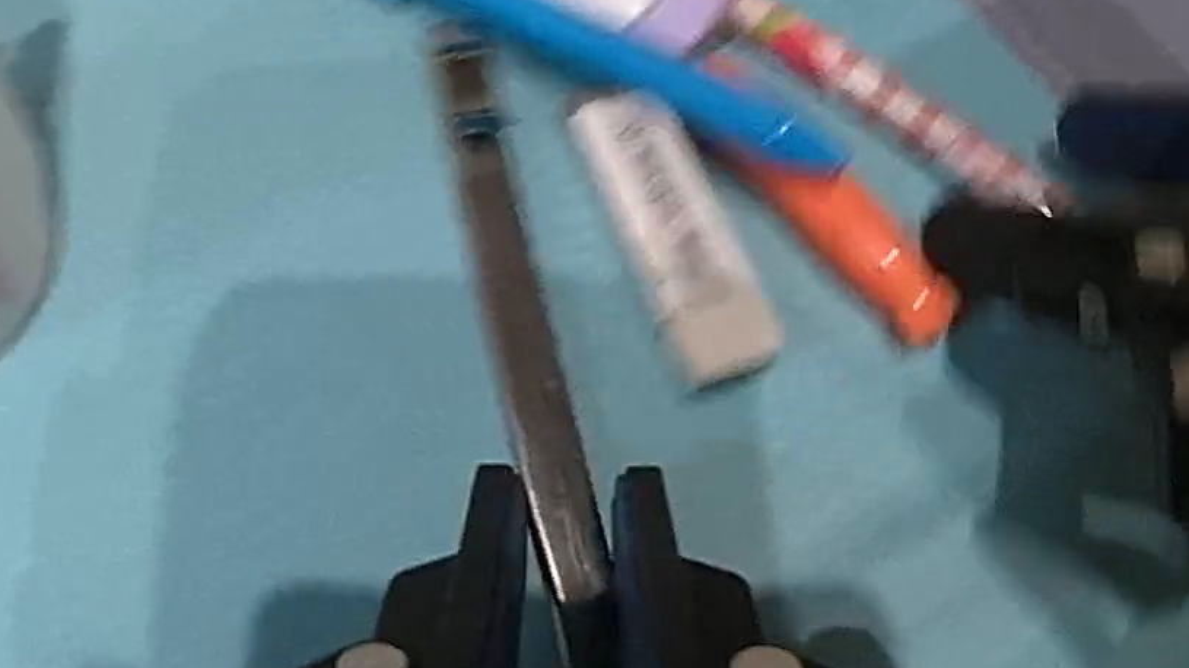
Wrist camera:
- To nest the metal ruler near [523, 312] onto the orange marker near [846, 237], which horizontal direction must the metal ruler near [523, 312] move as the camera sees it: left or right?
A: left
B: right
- B: right
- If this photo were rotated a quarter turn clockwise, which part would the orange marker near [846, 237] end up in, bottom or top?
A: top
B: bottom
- B: bottom
